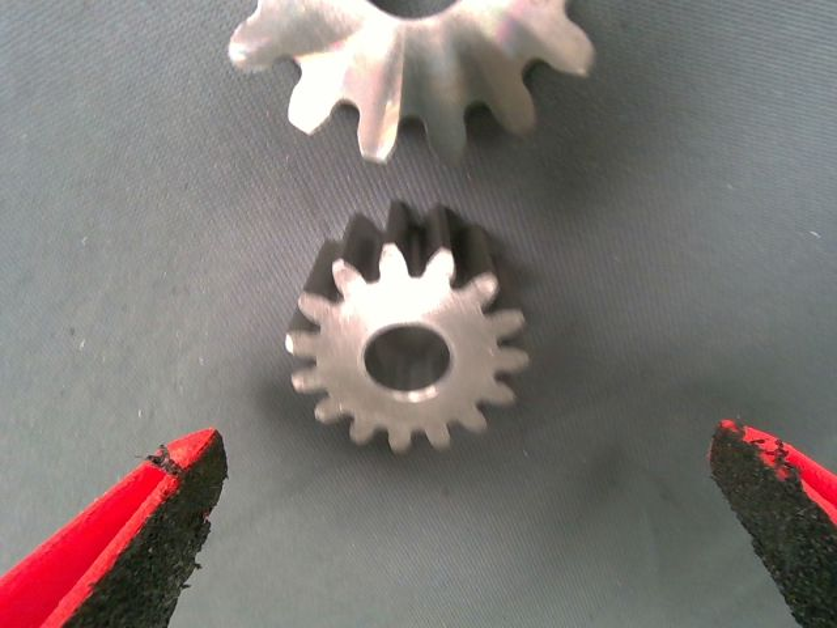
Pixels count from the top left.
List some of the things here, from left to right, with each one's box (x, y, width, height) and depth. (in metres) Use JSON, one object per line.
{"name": "silver metal bevel gear", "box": [229, 0, 365, 162], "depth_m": 0.063}
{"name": "silver metal bevel gear", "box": [286, 204, 242, 247], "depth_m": 0.099}

